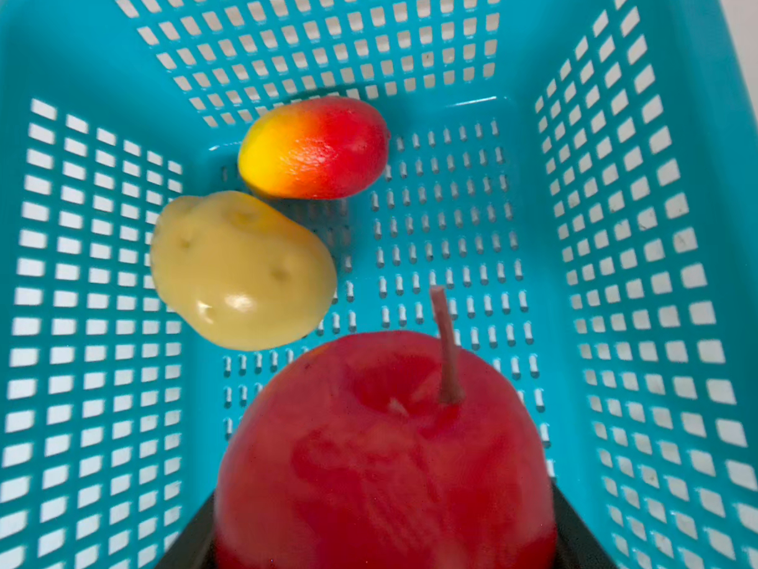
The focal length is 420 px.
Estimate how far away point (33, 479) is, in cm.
15.3
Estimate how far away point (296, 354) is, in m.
0.23
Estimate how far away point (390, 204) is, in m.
0.24
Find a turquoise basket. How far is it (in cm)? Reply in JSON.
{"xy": [518, 17], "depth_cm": 19.6}
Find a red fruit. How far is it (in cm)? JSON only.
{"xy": [386, 504], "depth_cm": 5.8}
